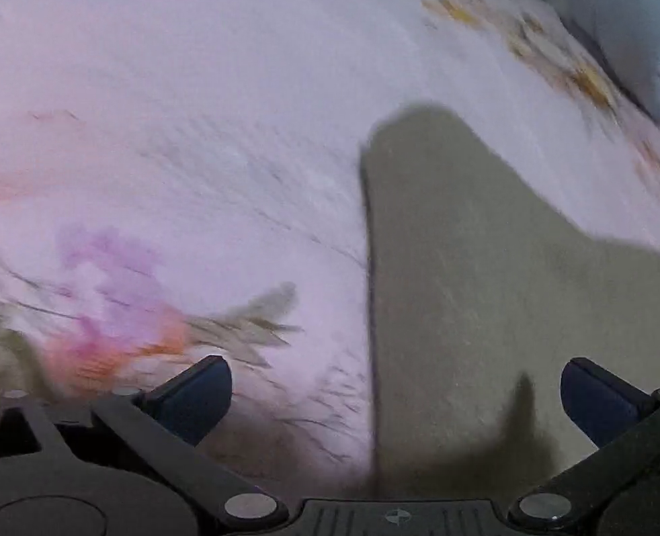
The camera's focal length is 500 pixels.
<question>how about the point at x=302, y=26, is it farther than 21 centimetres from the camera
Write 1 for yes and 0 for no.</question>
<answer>1</answer>
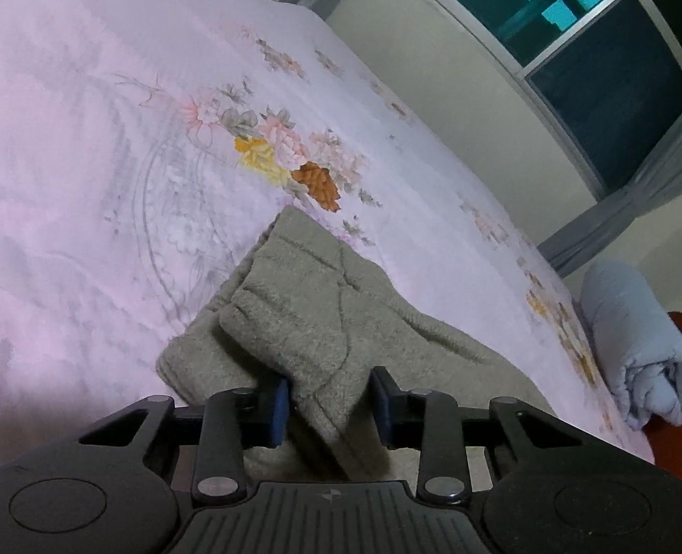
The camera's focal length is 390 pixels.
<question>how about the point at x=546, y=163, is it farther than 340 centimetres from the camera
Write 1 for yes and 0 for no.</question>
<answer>0</answer>
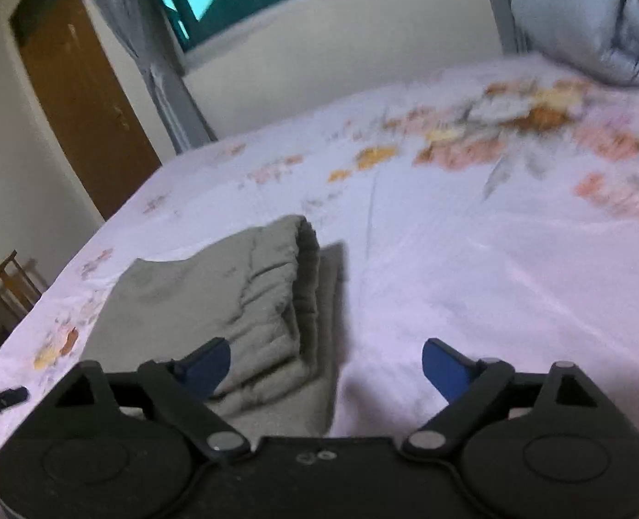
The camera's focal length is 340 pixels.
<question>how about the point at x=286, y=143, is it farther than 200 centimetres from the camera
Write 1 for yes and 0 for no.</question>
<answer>0</answer>
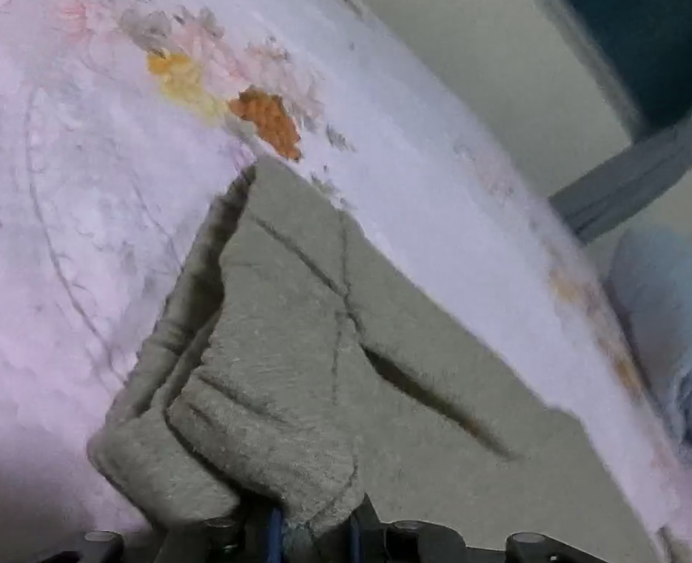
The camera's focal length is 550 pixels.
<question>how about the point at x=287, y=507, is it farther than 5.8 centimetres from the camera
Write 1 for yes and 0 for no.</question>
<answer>1</answer>
